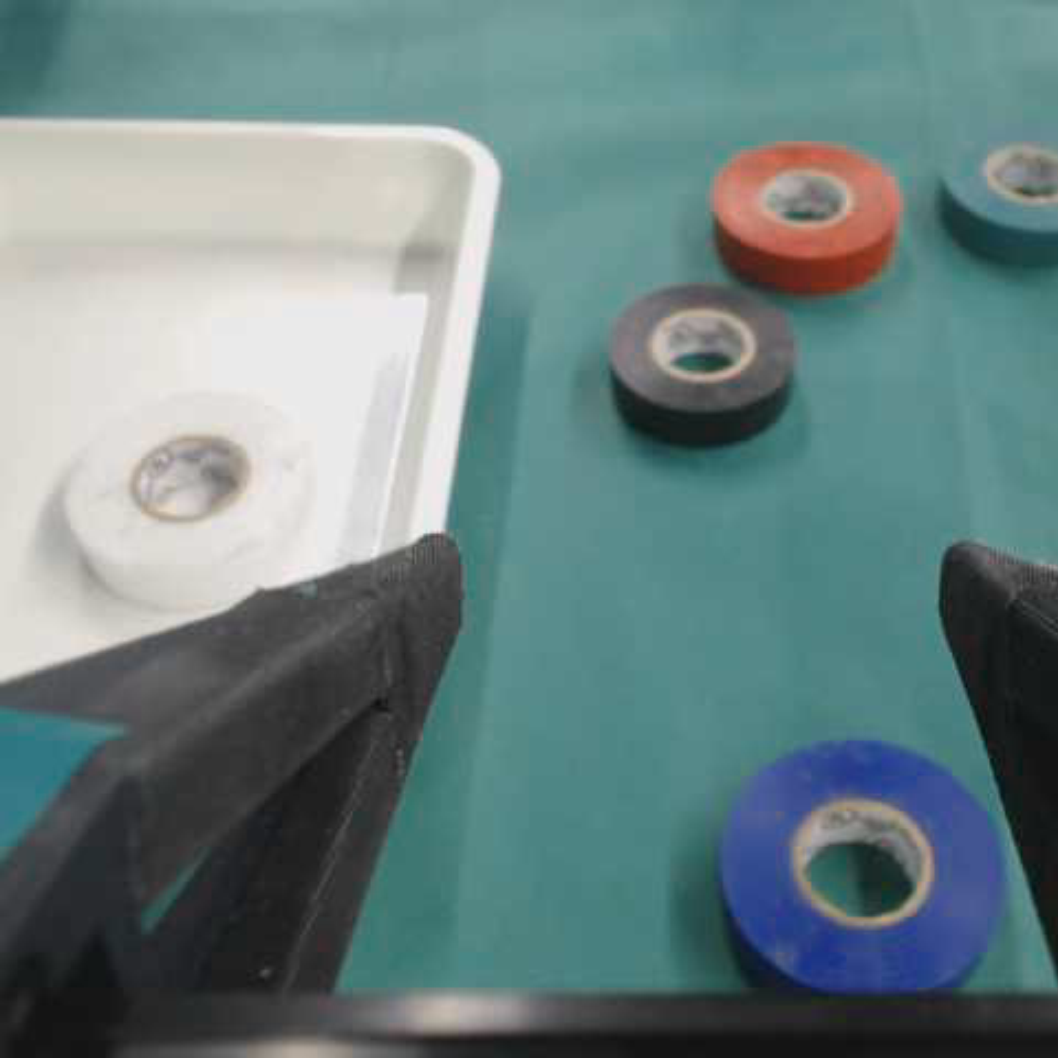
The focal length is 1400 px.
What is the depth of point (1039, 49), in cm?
65.9
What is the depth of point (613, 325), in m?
0.505
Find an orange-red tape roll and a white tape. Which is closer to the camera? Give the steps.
Orange-red tape roll: at (805, 210), depth ≈ 56.3 cm
White tape: at (188, 497), depth ≈ 44.9 cm
Compare the depths: 44.9 < 56.3
Answer: white tape
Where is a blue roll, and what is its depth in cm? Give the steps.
Position in the image: (825, 794)
Opposite edges: (719, 867), (1001, 867)
Size in the image = 1001 - 719 = 282 px
True size ≈ 7.5 cm
Depth = focal length × true size / size in the image = 1400 × 7.5 / 282 = 37.2 cm
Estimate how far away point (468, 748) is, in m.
0.410
